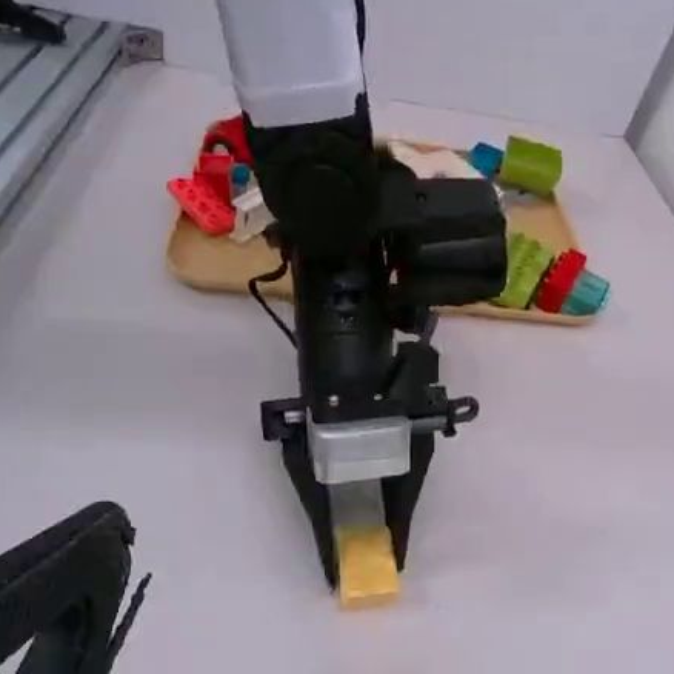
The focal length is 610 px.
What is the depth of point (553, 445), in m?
0.442
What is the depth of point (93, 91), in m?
0.633
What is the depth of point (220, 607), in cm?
31.7
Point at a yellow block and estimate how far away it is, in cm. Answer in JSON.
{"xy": [368, 565], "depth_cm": 33.1}
